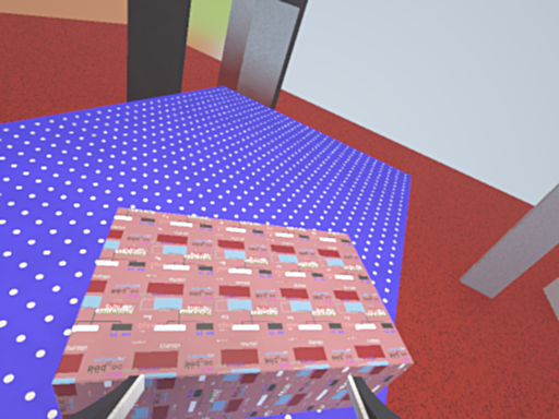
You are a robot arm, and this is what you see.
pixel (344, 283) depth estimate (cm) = 28.2
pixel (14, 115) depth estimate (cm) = 196.4
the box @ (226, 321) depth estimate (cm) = 21.3
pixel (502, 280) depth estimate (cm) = 192.9
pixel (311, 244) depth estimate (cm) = 31.2
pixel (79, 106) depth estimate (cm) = 231.5
